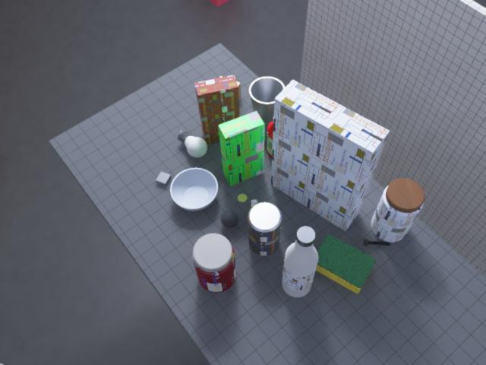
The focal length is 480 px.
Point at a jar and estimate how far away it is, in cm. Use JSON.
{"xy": [214, 262], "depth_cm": 87.4}
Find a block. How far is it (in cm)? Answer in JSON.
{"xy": [163, 179], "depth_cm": 110.2}
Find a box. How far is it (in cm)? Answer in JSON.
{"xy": [323, 153], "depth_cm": 87.4}
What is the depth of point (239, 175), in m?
1.08
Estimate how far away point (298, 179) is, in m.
1.00
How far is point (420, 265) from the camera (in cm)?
99.1
